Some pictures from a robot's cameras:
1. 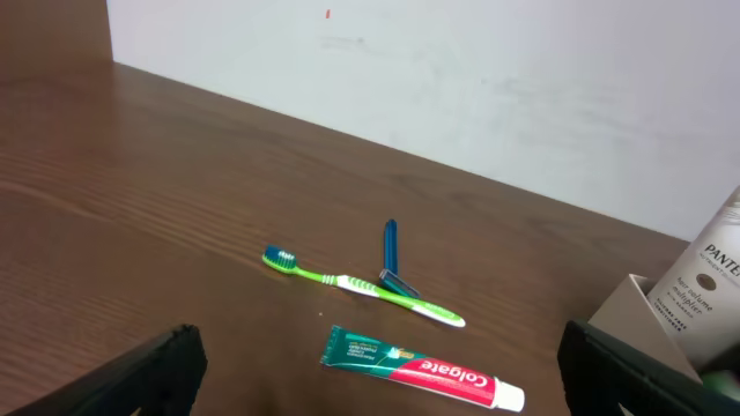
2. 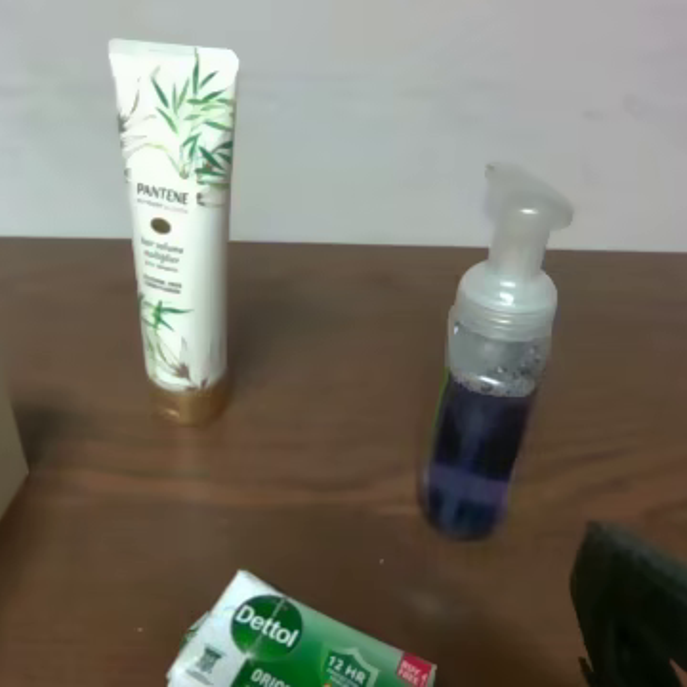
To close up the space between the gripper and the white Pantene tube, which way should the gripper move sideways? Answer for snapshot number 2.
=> left
